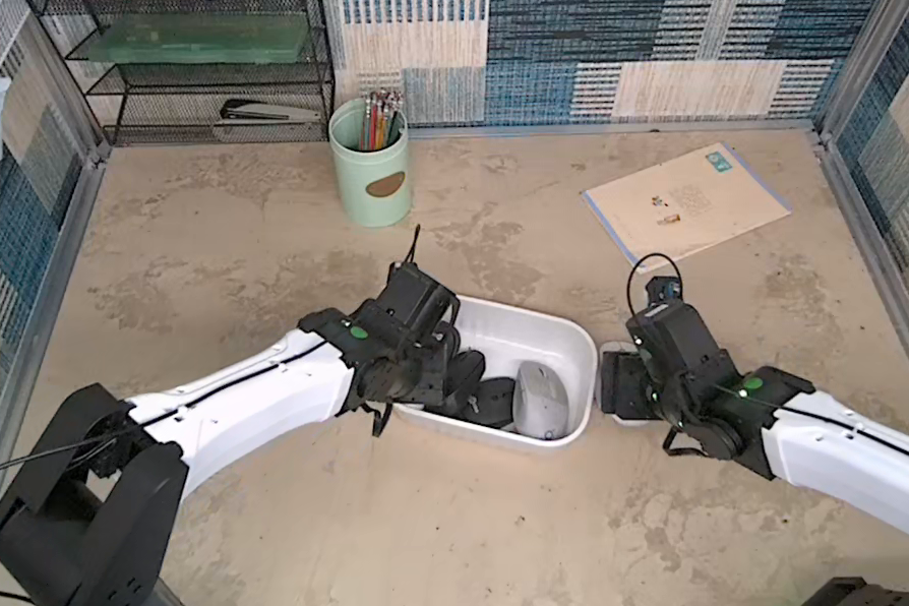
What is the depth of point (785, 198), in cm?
114.0
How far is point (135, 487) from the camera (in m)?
0.44
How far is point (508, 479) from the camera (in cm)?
88.2
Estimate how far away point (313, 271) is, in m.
1.06
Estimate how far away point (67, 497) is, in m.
0.48
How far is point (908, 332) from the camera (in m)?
1.04
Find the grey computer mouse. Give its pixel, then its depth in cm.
(541, 403), 88.9 cm
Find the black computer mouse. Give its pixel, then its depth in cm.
(490, 404), 91.3 cm
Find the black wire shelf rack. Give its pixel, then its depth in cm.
(192, 28), 109.6 cm
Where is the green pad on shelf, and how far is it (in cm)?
(123, 38), 100.7 cm
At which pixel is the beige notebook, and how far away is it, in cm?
(659, 214), 112.2 cm
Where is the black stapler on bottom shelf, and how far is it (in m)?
(233, 109), 1.123 m
